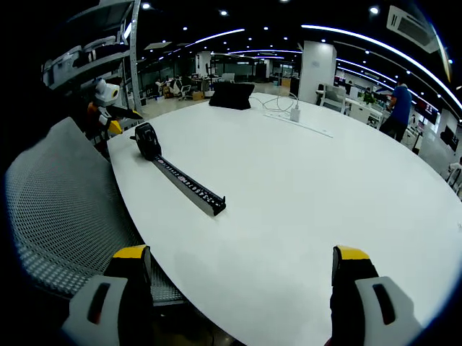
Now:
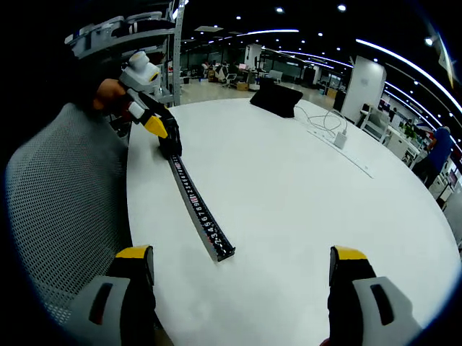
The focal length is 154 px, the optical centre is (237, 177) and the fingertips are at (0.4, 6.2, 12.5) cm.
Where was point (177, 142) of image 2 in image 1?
[156, 143]
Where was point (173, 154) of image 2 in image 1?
[155, 155]
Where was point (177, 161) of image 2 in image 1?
[159, 159]
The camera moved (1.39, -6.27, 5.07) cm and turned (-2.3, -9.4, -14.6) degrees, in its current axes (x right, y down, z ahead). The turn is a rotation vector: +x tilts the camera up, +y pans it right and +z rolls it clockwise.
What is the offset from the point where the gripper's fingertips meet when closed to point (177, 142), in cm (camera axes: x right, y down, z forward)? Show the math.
In image 1: (156, 143)
Lens distortion: too large to triangulate
Estimated depth ≈ 30.6 cm
Right of the camera ≈ -12.7 cm
Down from the camera ≈ -7.5 cm
From the fingertips = (right, down, depth) − fingertips = (-12.7, -7.5, 30.6) − (0.4, 6.2, 12.5) = (-13.1, -13.7, 18.1) cm
Between the fingers? no
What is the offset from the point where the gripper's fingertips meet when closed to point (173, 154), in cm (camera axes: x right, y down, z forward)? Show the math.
In image 1: (155, 155)
Lens distortion: too large to triangulate
Estimated depth ≈ 31.1 cm
Right of the camera ≈ -13.8 cm
Down from the camera ≈ -4.9 cm
From the fingertips = (right, down, depth) − fingertips = (-13.8, -4.9, 31.1) − (0.4, 6.2, 12.5) = (-14.2, -11.1, 18.6) cm
Between the fingers? no
